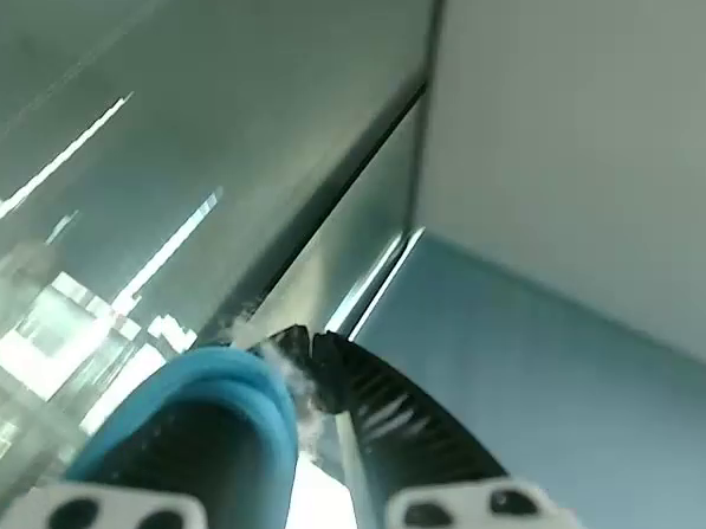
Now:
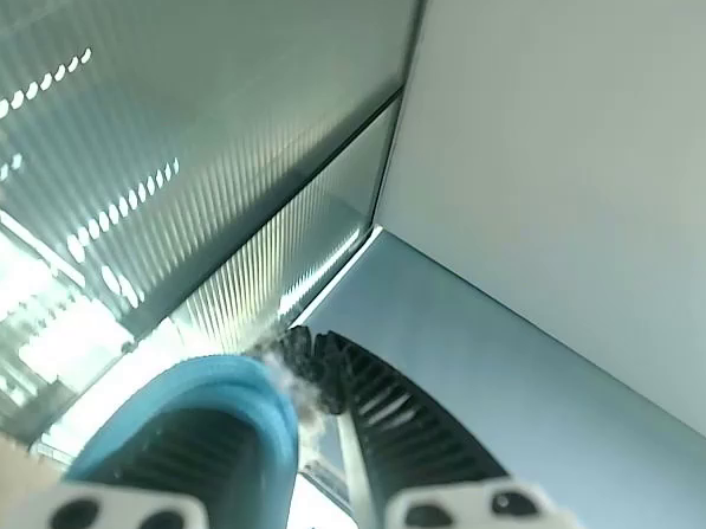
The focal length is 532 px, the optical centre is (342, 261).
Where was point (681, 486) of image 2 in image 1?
out of view
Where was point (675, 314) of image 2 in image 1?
out of view
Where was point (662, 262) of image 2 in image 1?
out of view
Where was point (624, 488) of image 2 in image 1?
out of view
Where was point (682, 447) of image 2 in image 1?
out of view
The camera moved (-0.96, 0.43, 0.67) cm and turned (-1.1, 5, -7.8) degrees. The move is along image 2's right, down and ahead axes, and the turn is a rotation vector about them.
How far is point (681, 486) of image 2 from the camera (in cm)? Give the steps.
Same point in image 1: out of view, so can't triangulate
Depth by eye ~ 138.4 cm
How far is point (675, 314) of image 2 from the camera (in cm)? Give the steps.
Same point in image 1: out of view, so can't triangulate
Depth by eye ~ 122.4 cm
